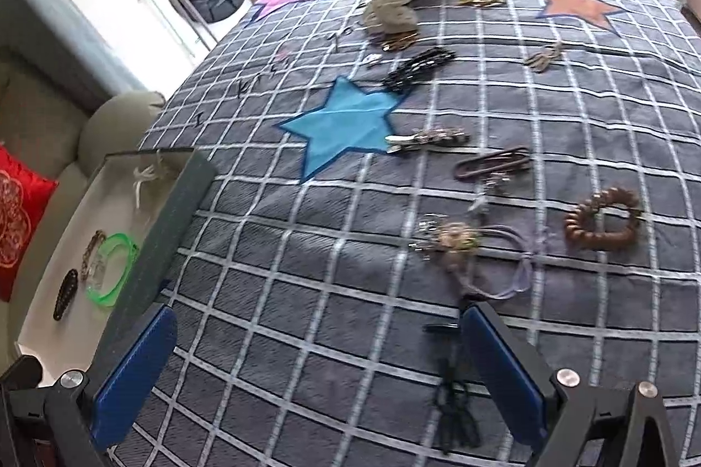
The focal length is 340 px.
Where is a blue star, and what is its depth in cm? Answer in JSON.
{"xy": [353, 118], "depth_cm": 28.4}
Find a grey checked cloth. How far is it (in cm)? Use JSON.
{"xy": [286, 424], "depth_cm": 17.0}
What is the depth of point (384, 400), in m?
0.16
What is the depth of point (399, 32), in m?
0.33
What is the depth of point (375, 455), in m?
0.14
